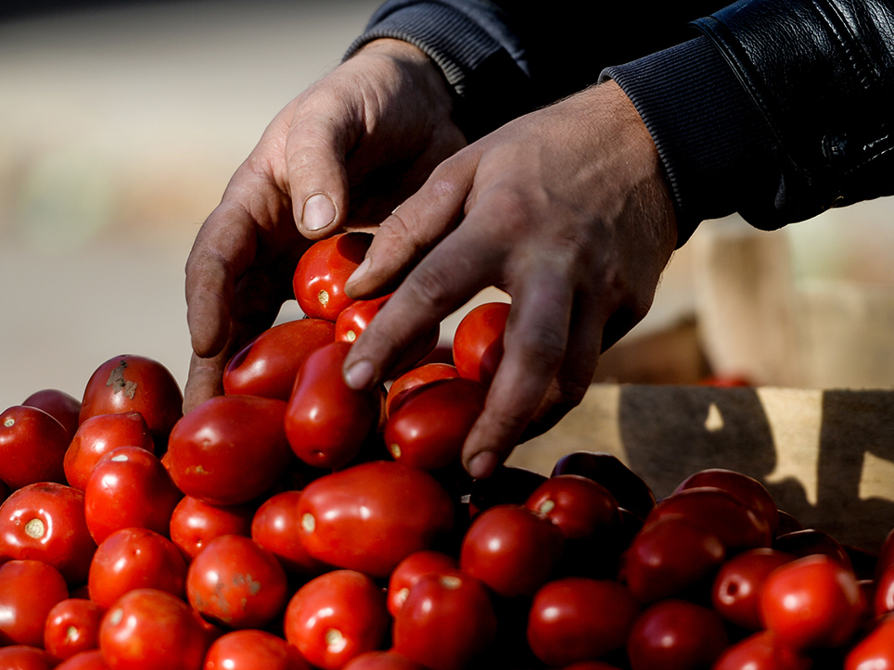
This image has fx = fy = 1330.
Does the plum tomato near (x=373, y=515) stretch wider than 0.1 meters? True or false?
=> false
